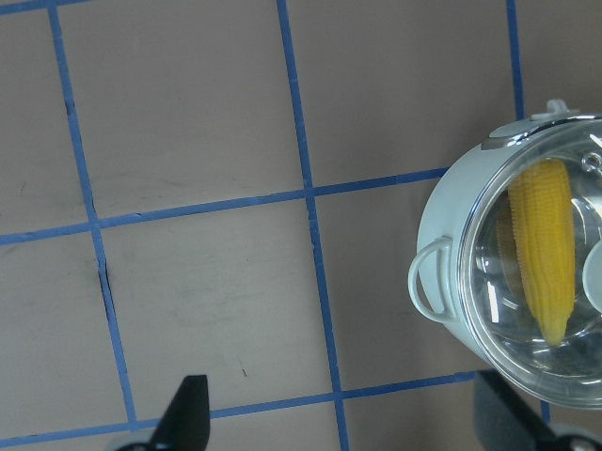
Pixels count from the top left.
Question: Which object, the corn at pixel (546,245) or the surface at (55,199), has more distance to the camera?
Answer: the surface at (55,199)

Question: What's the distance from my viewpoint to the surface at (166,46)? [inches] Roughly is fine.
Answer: ~18 inches

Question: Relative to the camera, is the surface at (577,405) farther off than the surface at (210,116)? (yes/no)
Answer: no

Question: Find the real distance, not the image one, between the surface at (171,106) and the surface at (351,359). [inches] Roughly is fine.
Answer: ~14 inches

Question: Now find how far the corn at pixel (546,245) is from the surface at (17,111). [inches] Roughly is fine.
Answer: ~22 inches

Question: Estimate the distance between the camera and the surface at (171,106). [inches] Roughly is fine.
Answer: ~18 inches

